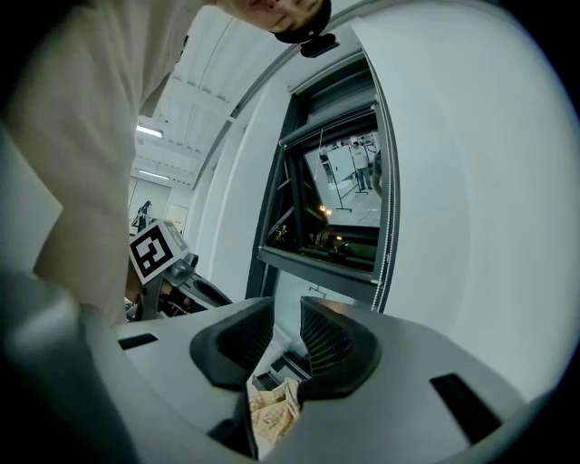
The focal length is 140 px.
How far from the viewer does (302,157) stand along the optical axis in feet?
3.53

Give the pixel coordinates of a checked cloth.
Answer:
[271, 408]

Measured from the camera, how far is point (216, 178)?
4.938 feet

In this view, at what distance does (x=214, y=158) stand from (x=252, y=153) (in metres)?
2.46

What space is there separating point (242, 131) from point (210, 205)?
3.660ft

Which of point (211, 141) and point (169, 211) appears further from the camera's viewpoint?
point (169, 211)

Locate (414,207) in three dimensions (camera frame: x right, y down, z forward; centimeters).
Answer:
(16.8, -3.1, 14.2)

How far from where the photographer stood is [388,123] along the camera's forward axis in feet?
1.23

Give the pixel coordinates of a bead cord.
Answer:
[389, 226]

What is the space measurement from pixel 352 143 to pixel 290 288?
3.545ft

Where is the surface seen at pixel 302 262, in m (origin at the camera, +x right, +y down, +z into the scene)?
(0.070, 0.152, 0.634)

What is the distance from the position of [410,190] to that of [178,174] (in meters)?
5.74

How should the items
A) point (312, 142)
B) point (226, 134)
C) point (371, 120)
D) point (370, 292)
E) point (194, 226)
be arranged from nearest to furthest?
1. point (370, 292)
2. point (371, 120)
3. point (312, 142)
4. point (226, 134)
5. point (194, 226)

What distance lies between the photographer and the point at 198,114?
5.278ft

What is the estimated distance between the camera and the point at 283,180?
1.00 metres

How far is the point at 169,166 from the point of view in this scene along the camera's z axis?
3516 millimetres

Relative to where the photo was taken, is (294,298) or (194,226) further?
(194,226)

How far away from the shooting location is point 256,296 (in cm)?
93.2

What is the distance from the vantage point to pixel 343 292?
0.46m
